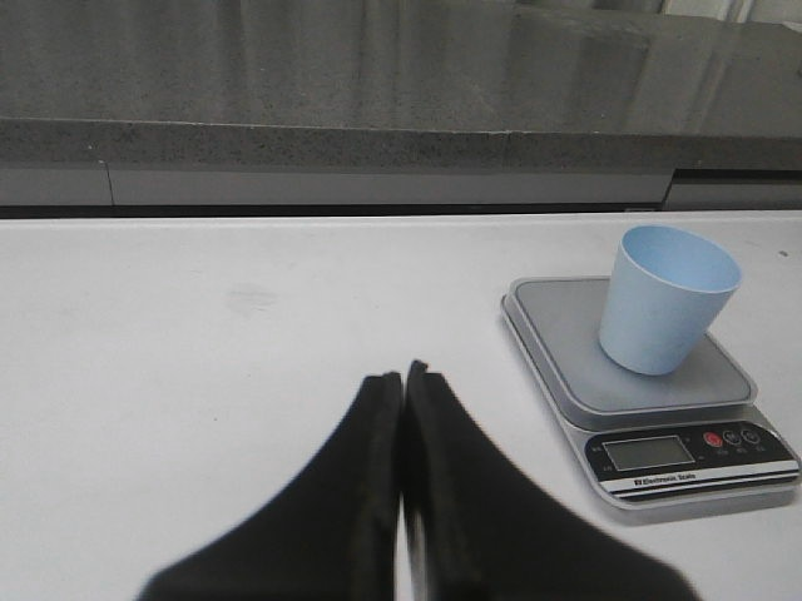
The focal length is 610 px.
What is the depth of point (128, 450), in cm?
37.5
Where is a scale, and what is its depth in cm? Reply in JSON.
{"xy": [681, 437], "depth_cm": 40.5}
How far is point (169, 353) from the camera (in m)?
0.45
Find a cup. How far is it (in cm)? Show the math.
Location: (667, 318)
Edges: (643, 373), (690, 233)
Apparent size = √((690 - 643)² + (373 - 233)²) = 148 px
True size ≈ 10.2 cm
Depth = focal length × true size / apparent size = 610 × 10.2 / 148 = 42.0 cm
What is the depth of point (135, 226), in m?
0.57
